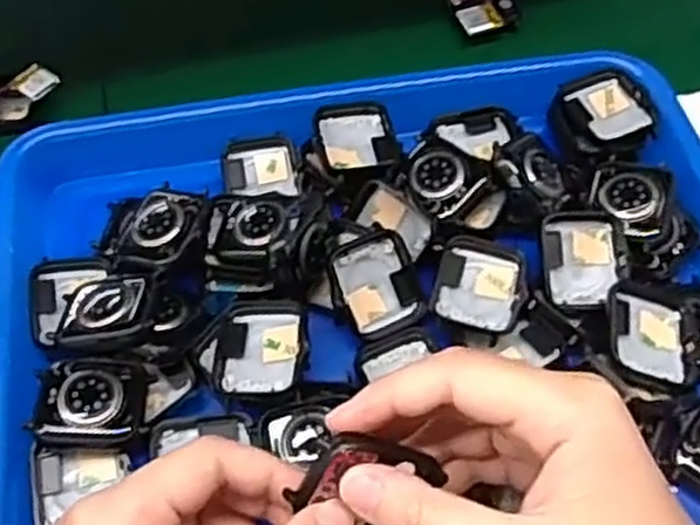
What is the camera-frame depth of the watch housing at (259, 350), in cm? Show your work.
Opposite edges: (200, 353), (305, 353)
Physical size across the view ≈ 4.3 cm
Size in pixels = 305 − 200 = 105 px
Focal length ≈ 870 px
Distance from the camera = focal length × physical size ÷ size in pixels = 870 × 4.3 ÷ 105 = 35.6 cm
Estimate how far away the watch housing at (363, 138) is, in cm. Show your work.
Opposite edges: (315, 143), (400, 144)
Physical size across the view ≈ 3.9 cm
Size in pixels = √((400 − 315)² + (144 − 143)²) = 85 px
Distance from the camera = focal length × physical size ÷ size in pixels = 870 × 3.9 ÷ 85 = 39.9 cm
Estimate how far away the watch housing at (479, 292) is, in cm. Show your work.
Opposite edges: (435, 276), (527, 298)
Physical size across the view ≈ 4.0 cm
Size in pixels = √((527 − 435)² + (298 − 276)²) = 95 px
Distance from the camera = focal length × physical size ÷ size in pixels = 870 × 4.0 ÷ 95 = 36.6 cm
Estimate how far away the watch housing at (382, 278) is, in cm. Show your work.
Opposite edges: (352, 235), (395, 333)
Physical size across the view ≈ 4.5 cm
Size in pixels = √((395 − 352)² + (333 − 235)²) = 107 px
Distance from the camera = focal length × physical size ÷ size in pixels = 870 × 4.5 ÷ 107 = 36.6 cm
